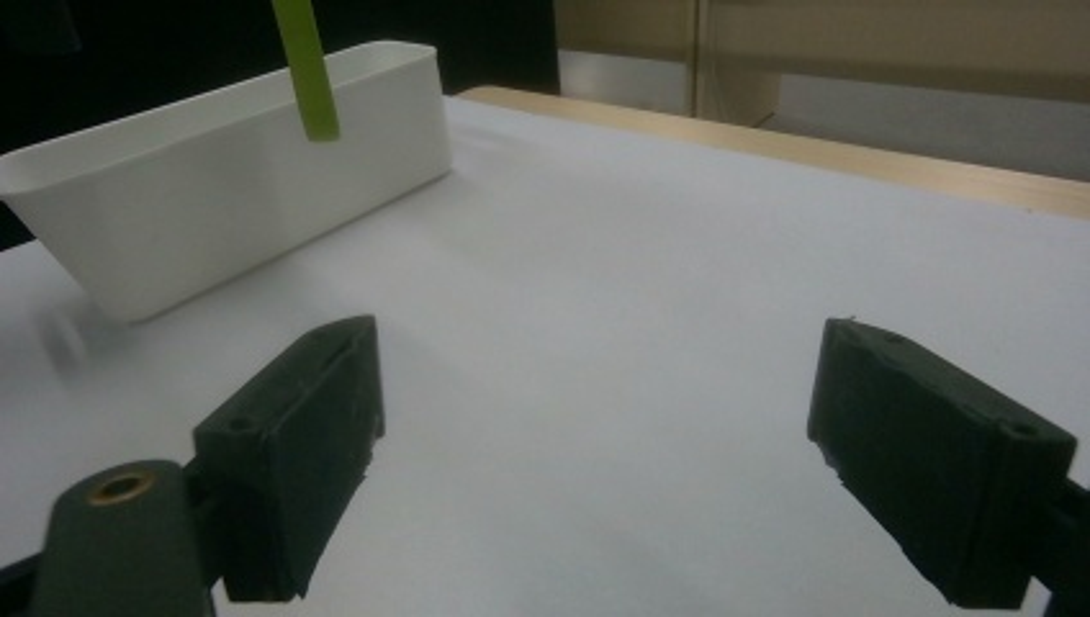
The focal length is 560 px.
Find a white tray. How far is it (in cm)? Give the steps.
Position in the image: (219, 181)
Edge pixels: (46, 244), (444, 123)
Apparent size = sqrt((444 - 46)^2 + (244 - 123)^2) = 416 px
Physical size ≈ 25.6 cm
Distance = focal length * physical size / apparent size = 560 * 25.6 / 416 = 34.5 cm
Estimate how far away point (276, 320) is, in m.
0.331
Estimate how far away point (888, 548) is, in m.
0.182
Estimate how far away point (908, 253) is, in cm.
30.4
